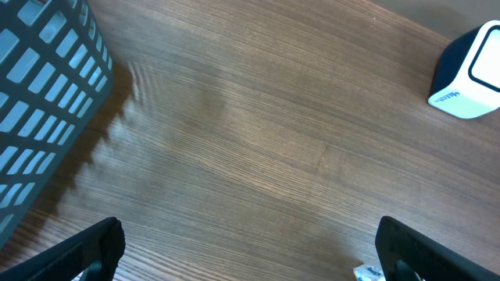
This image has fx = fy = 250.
Query: Operator question: is the white barcode scanner located at (x=466, y=83) to the gripper's left in this view?
Result: No
Query: Can you tell how far the white barcode scanner located at (x=466, y=83) is from the camera? In cm, please. Digits only.
Result: 37.0
